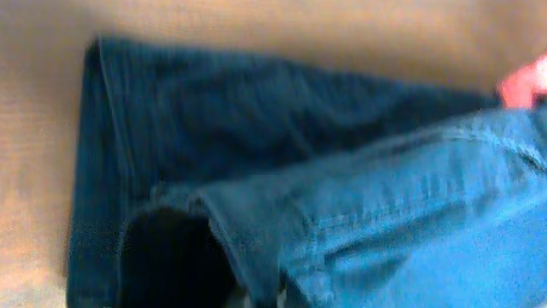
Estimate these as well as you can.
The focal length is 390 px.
A string stretched from the spot at pixel column 385, row 67 to the spot at pixel column 36, row 211 would measure 14.3 inches.
A string stretched from the spot at pixel column 479, row 96 to the spot at pixel column 457, row 45 would measure 3.1 inches.
A string stretched from the spot at pixel column 65, row 282 to the spot at pixel column 35, row 306 would measure 0.8 inches.
